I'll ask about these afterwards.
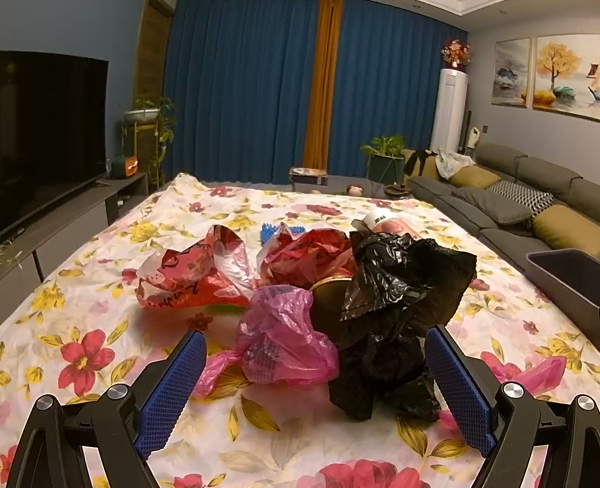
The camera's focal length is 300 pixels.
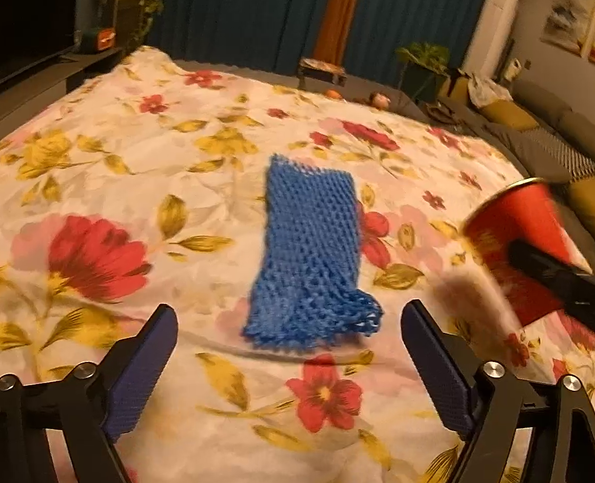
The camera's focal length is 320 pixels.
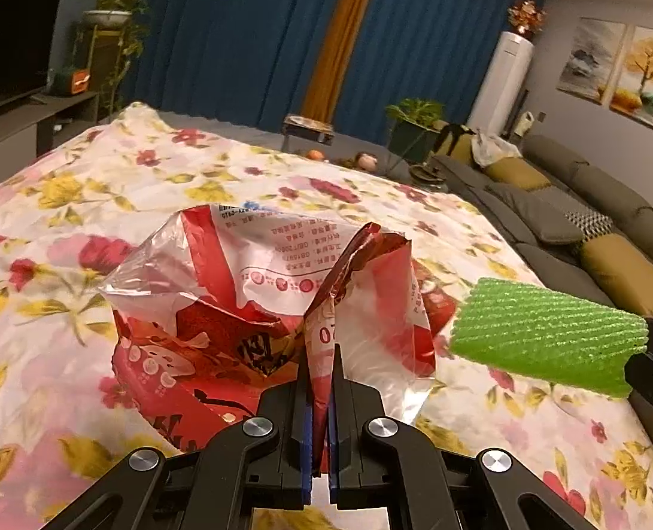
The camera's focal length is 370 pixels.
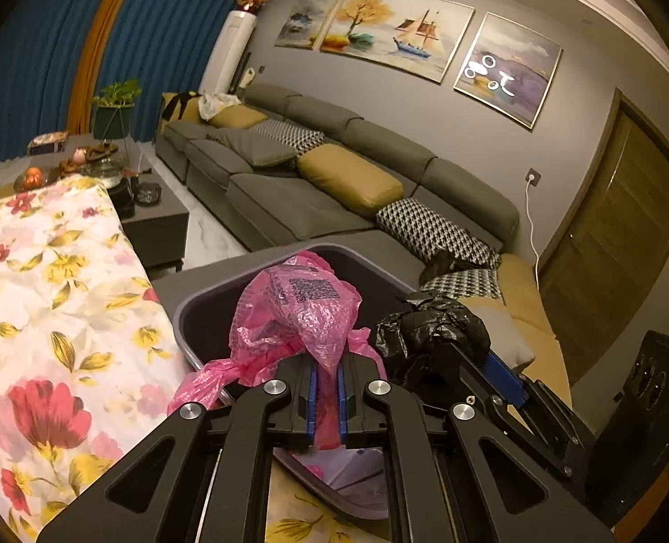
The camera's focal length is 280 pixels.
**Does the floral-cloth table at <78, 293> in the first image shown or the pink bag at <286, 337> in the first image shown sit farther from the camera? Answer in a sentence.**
The floral-cloth table is further away.

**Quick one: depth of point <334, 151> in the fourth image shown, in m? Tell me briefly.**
Estimated at 1.603 m.

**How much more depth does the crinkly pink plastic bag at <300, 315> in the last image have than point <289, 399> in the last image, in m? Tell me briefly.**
Roughly 0.025 m.

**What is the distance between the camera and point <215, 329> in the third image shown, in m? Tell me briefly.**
Approximately 0.128 m.

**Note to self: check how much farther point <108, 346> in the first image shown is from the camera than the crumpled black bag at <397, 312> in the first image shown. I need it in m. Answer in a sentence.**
Point <108, 346> in the first image shown is farther by 0.049 m.

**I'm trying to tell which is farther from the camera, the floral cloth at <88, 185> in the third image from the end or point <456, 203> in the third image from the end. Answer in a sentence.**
That's point <456, 203> in the third image from the end.

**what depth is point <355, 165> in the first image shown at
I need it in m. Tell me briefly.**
Close to 3.361 m.

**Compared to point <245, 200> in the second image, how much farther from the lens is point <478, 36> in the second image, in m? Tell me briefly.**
Roughly 2.005 m farther from the camera.

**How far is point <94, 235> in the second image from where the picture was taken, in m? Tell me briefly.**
About 0.174 m.

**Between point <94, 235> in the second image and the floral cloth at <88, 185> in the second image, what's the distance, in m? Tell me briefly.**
0.059 m

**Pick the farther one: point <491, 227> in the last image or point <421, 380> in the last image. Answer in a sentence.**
That would be point <491, 227> in the last image.

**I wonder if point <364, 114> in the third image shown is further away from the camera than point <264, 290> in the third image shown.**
Yes

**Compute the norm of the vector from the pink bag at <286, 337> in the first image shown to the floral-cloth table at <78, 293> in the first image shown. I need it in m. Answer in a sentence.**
That's roughly 0.303 m.

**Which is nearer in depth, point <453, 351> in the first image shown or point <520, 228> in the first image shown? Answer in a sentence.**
Point <453, 351> in the first image shown is closest.

